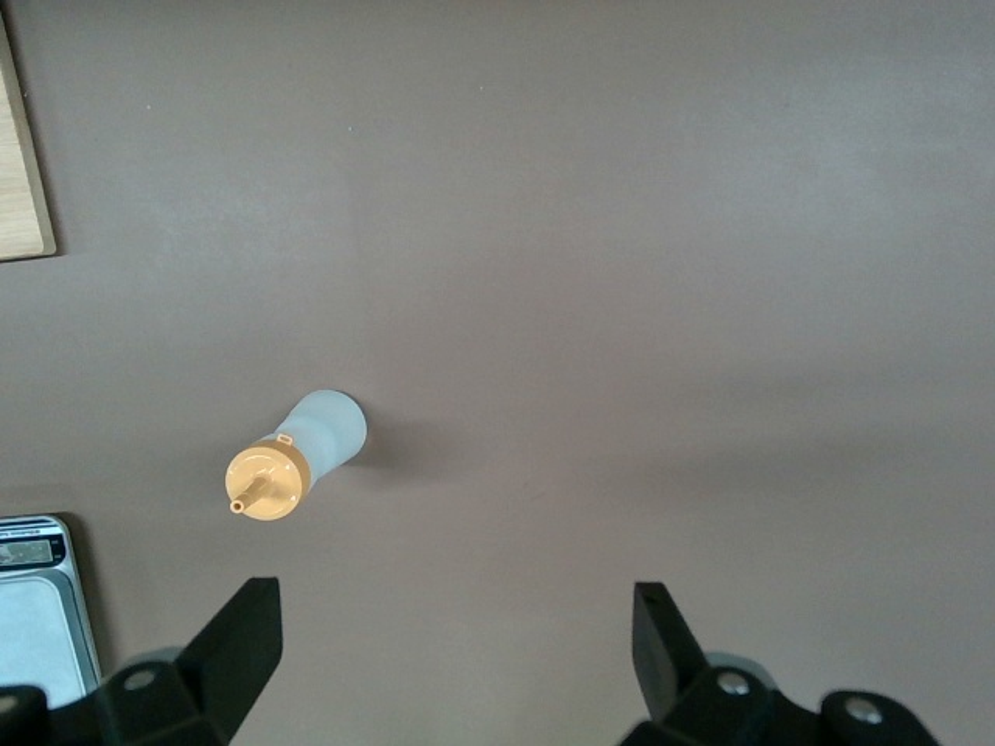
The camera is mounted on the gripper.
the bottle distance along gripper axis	23.9 centimeters
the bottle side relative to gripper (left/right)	Left
